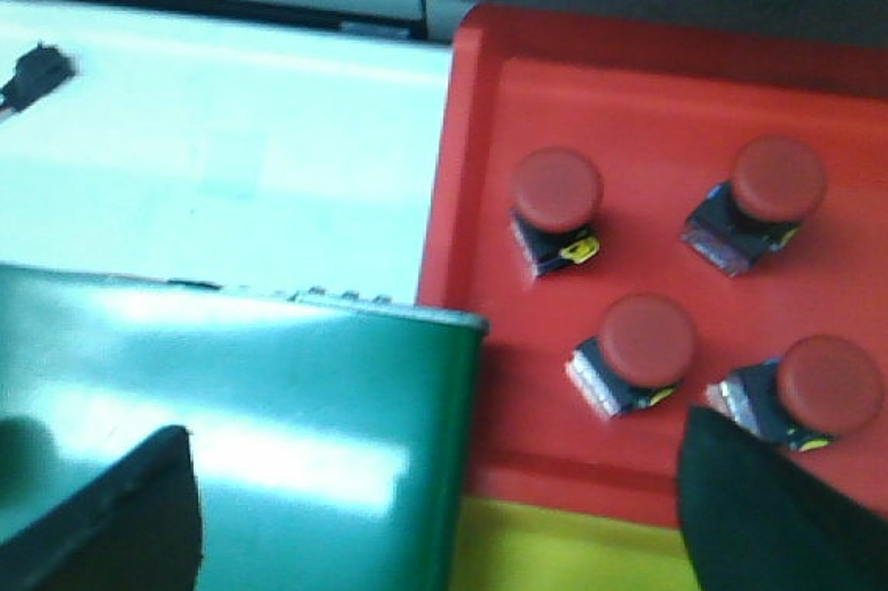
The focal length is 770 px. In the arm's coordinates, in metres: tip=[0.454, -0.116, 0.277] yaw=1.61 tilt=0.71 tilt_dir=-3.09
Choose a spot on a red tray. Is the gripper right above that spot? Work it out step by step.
Red tray: at (659, 103)
Where the gripper would land: (455, 520)
Gap right in the image ≈ 0.115 m
Gap up in the image ≈ 0.213 m
Image right, in the arm's axes = (cos(yaw), sin(yaw)) = (cos(1.61), sin(1.61)) = (-0.039, 0.999)
Image up, in the arm's axes = (-sin(yaw), cos(yaw)) = (-0.999, -0.039)
Move = gap right × image right + gap up × image up = 0.115 × (-0.039, 0.999) + 0.213 × (-0.999, -0.039) = (-0.217, 0.107) m
New position = tip + move = (0.454, -0.116) + (-0.217, 0.107) = (0.237, -0.009) m
Distance to move = √((-0.217)² + 0.107²) = 0.242 m
Lined up (within 0.02 m)? 0.242 ≥ 0.02, so no
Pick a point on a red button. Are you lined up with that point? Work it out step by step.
Red button: at (645, 334)
Where the gripper would land: (455, 520)
Gap right in the image ≈ 0.076 m
Gap up in the image ≈ 0.067 m
Image right, in the arm's axes = (cos(yaw), sin(yaw)) = (cos(1.61), sin(1.61)) = (-0.039, 0.999)
Image up, in the arm's axes = (-sin(yaw), cos(yaw)) = (-0.999, -0.039)
Move = gap right × image right + gap up × image up = 0.076 × (-0.039, 0.999) + 0.067 × (-0.999, -0.039) = (-0.070, 0.073) m
New position = tip + move = (0.454, -0.116) + (-0.070, 0.073) = (0.384, -0.043) m
Distance to move = √((-0.070)² + 0.073²) = 0.101 m
Lined up (within 0.02 m)? 0.101 ≥ 0.02, so no
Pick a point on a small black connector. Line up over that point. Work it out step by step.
Small black connector: at (46, 69)
Where the gripper would land: (455, 520)
Gap right in the image ≈ -0.217 m
Gap up in the image ≈ 0.240 m
Image right, in the arm's axes = (cos(yaw), sin(yaw)) = (cos(1.61), sin(1.61)) = (-0.039, 0.999)
Image up, in the arm's axes = (-sin(yaw), cos(yaw)) = (-0.999, -0.039)
Move = gap right × image right + gap up × image up = -0.217 × (-0.039, 0.999) + 0.240 × (-0.999, -0.039) = (-0.231, -0.226) m
New position = tip + move = (0.454, -0.116) + (-0.231, -0.226) = (0.223, -0.342) m
Distance to move = √((-0.231)² + (-0.226)²) = 0.323 m
Lined up already (within 0.02 m)? 0.323 ≥ 0.02, so no
